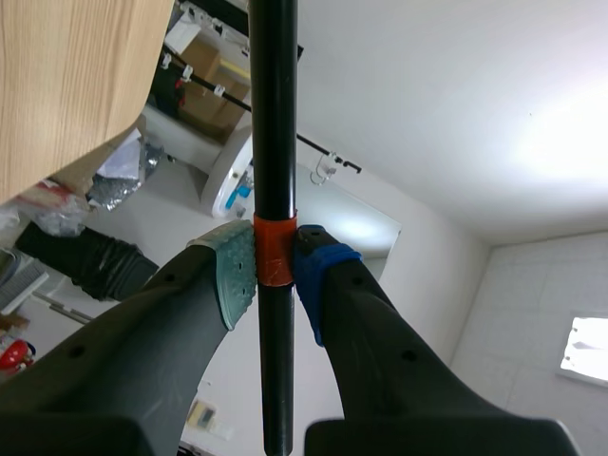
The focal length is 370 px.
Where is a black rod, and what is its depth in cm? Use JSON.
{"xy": [275, 142], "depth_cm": 10.7}
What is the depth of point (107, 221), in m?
2.103
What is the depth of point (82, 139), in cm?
35.1
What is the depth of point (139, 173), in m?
1.896
